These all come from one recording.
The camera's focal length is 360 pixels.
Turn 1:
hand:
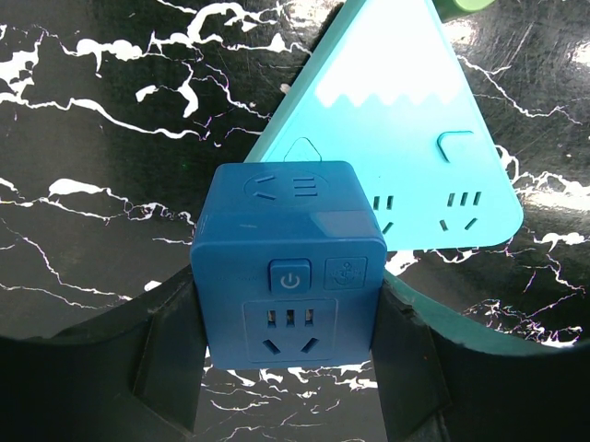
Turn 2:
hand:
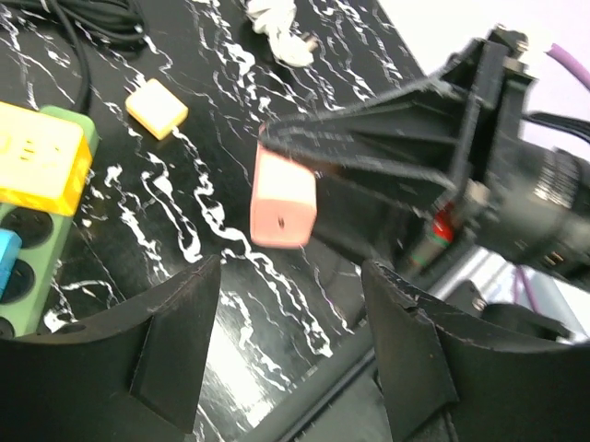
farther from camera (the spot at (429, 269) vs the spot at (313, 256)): the spot at (313, 256)
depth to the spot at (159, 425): 8.5 cm
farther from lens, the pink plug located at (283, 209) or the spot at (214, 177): the spot at (214, 177)
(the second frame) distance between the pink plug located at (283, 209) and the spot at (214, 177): 25.5 cm
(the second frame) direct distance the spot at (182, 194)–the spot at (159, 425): 31.3 cm
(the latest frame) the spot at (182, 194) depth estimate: 37.5 cm
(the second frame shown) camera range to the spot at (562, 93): 46.6 cm
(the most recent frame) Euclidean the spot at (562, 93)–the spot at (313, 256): 39.2 cm
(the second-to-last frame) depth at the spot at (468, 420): 6.6 cm
